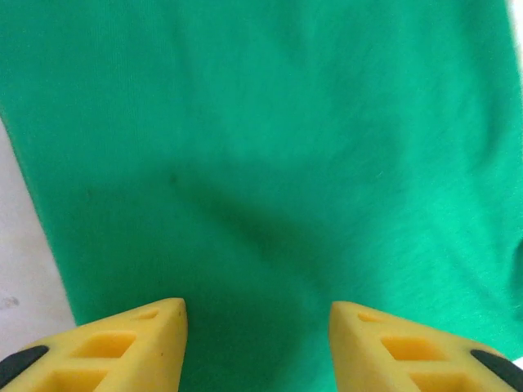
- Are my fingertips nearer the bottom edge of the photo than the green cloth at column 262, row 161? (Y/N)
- Y
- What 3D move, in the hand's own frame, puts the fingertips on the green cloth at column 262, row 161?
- right by 0.001 metres, then up by 0.033 metres, then forward by 0.040 metres
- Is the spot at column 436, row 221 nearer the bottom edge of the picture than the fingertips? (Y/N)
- N
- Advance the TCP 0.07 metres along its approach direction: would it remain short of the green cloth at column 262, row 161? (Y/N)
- N
